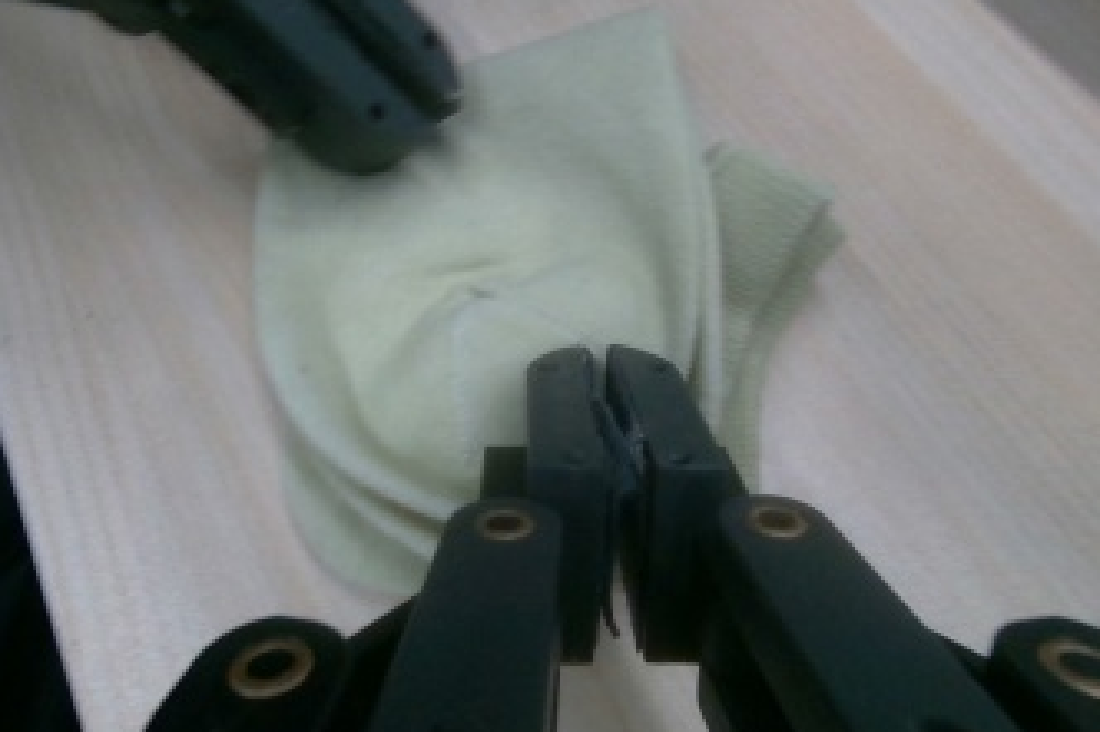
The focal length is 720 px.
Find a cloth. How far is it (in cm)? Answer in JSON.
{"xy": [541, 236], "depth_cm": 11.4}
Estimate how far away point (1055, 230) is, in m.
0.14
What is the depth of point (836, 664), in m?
0.05
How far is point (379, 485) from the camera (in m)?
0.10
